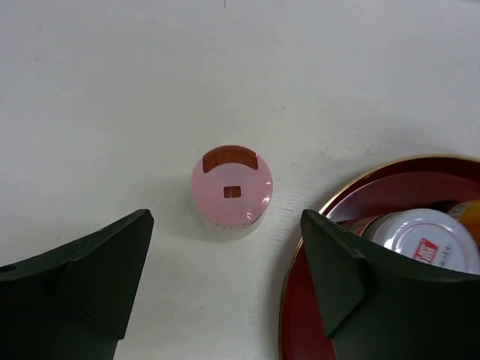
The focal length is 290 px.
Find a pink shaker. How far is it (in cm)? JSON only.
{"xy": [232, 184], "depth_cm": 16.3}
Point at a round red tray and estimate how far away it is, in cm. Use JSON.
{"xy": [410, 183], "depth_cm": 27.3}
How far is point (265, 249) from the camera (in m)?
0.26
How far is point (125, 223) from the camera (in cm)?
12.0
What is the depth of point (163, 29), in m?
0.30
